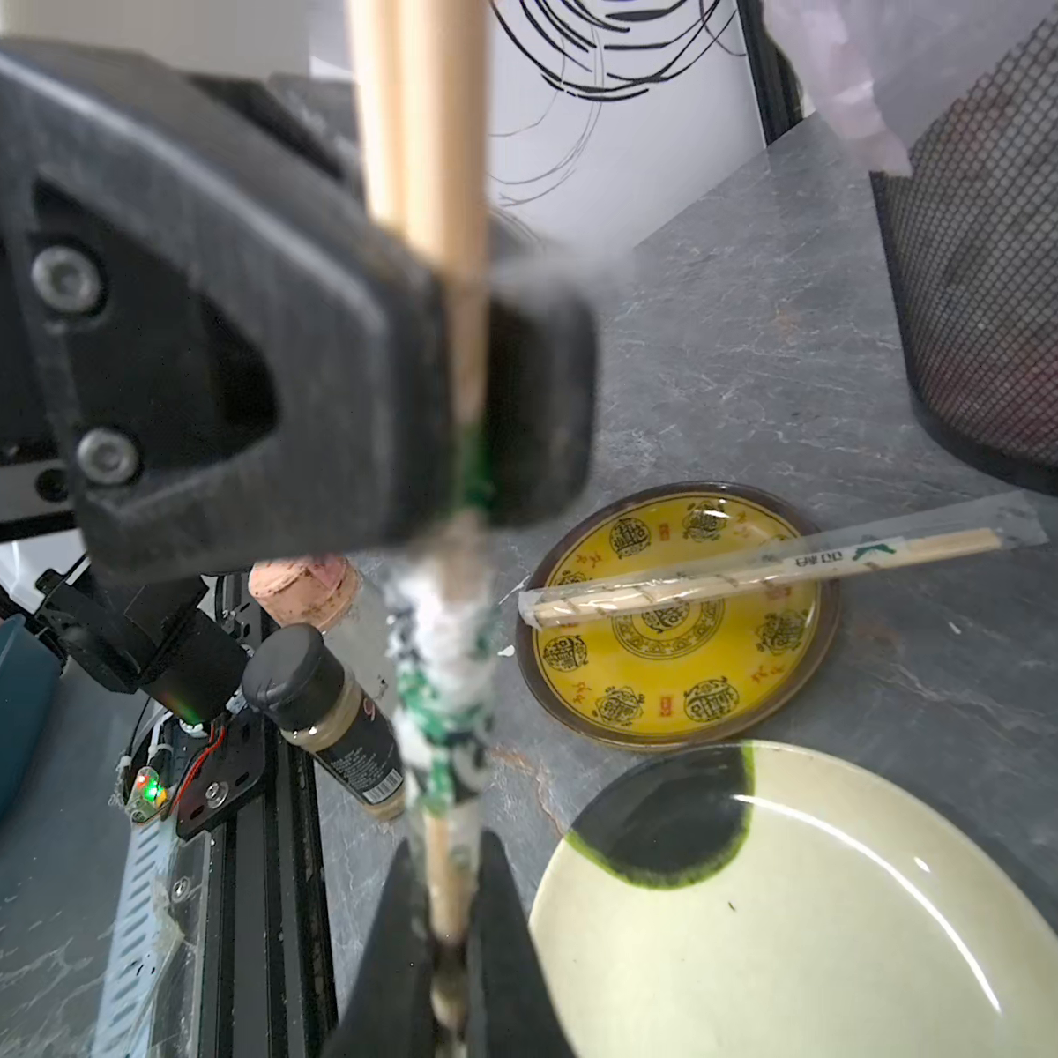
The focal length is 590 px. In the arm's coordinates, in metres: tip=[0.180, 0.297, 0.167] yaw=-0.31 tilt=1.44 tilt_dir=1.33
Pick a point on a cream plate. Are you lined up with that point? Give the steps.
Cream plate: pixel (807, 917)
Spot straight below the gripper: below the picture
Offset right in the picture ≈ 0.047 m
Offset up in the picture ≈ 0.039 m
Picture right, in the arm's axes = (cos(yaw), sin(yaw)) = (cos(-0.31), sin(-0.31)) = (0.952, -0.305)
Picture up, in the arm's axes = (-sin(yaw), cos(yaw)) = (0.305, 0.952)
Move = offset right · picture right + offset up · picture up = 0.047 · (0.952, -0.305) + 0.039 · (0.305, 0.952) = (0.057, 0.023) m
Target = tip + move = (0.180, 0.297) + (0.057, 0.023) = (0.237, 0.320) m
Distance to move = √(0.057² + 0.023²) = 0.061 m
Lined up (within 0.02 m)? 0.061 ≥ 0.02, so no
